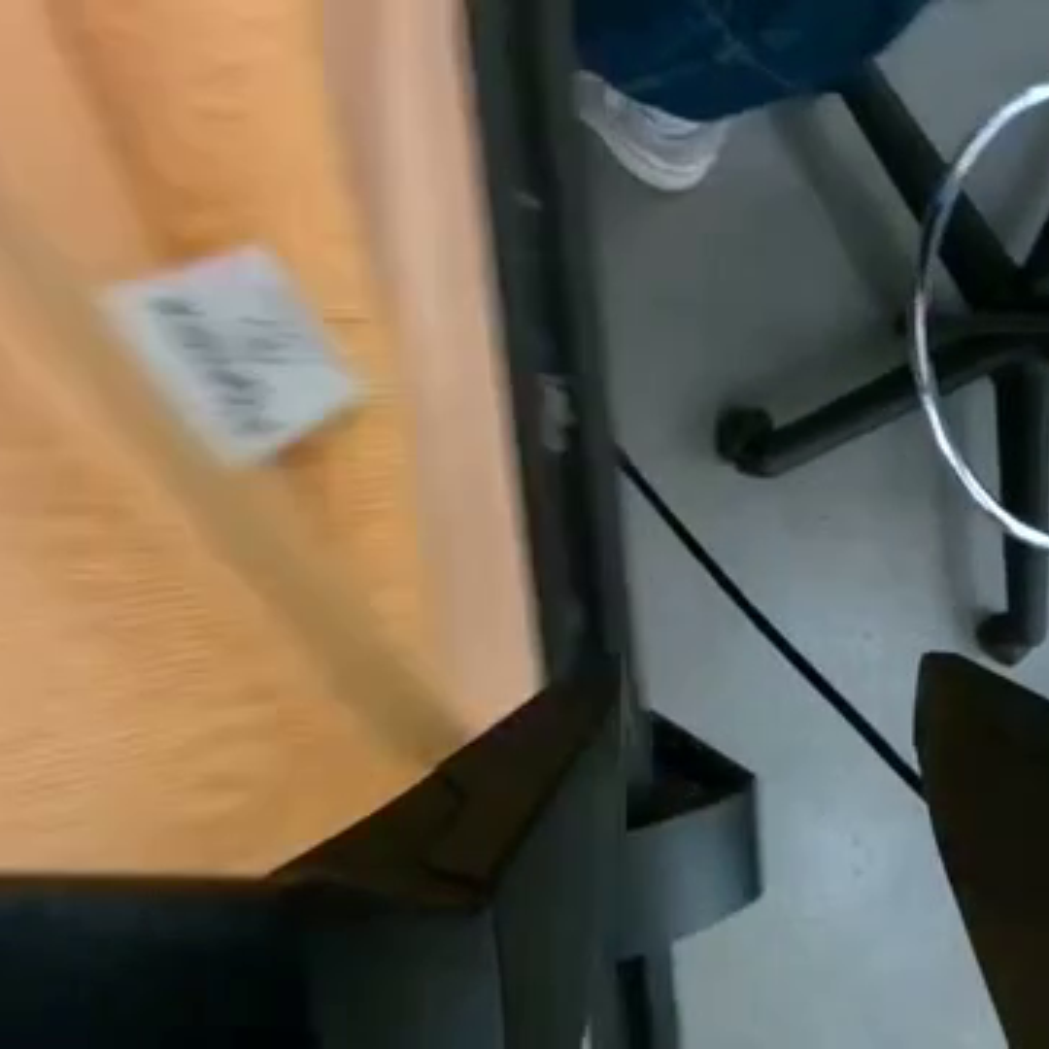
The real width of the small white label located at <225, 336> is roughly 2.5 centimetres.
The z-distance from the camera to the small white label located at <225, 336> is 15.0 centimetres.
